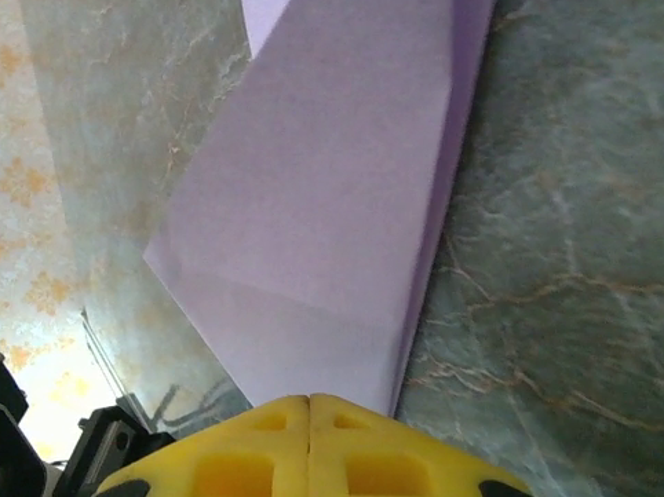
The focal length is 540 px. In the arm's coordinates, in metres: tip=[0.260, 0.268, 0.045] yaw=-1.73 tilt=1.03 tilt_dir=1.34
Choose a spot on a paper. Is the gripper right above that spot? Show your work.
Paper: at (294, 248)
Spot straight below the gripper: (439, 368)
Offset right in the image ≈ -0.042 m
Offset up in the image ≈ 0.010 m
Image right, in the arm's axes = (cos(yaw), sin(yaw)) = (cos(-1.73), sin(-1.73)) = (-0.159, -0.987)
Image up, in the arm's axes = (-sin(yaw), cos(yaw)) = (0.987, -0.159)
Move = offset right × image right + offset up × image up = -0.042 × (-0.159, -0.987) + 0.010 × (0.987, -0.159) = (0.017, 0.040) m
Target = tip + move = (0.260, 0.268) + (0.017, 0.040) = (0.277, 0.308) m
Length of the move = √(0.017² + 0.040²) = 0.043 m
Lined up (within 0.02 m)? 0.043 ≥ 0.02, so no
